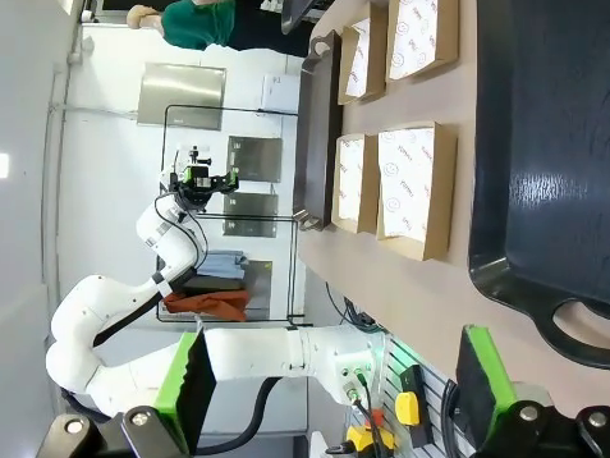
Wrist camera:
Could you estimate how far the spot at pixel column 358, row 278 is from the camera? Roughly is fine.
0.72 metres
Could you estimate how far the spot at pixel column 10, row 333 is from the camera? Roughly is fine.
2.89 metres
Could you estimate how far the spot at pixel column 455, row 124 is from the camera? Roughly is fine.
0.45 metres
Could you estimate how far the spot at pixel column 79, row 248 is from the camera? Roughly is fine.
3.94 metres
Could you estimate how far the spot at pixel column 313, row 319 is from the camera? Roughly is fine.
4.07 metres
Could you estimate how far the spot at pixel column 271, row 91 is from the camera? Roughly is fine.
4.25 metres
